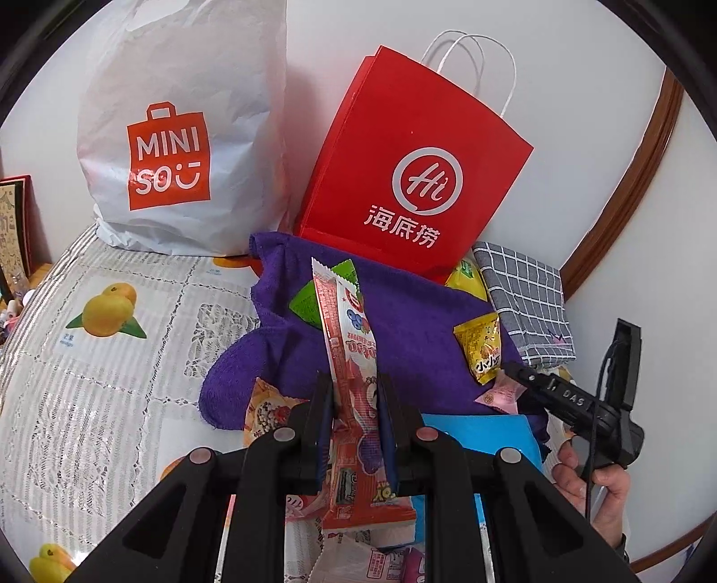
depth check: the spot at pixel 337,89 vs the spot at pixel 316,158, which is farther The spot at pixel 316,158
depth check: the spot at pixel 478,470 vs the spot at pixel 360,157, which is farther The spot at pixel 360,157
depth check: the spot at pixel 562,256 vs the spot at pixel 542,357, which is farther The spot at pixel 562,256
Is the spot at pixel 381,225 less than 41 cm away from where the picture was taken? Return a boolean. True
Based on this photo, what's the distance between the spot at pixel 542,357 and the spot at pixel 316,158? Approximately 46.5 cm
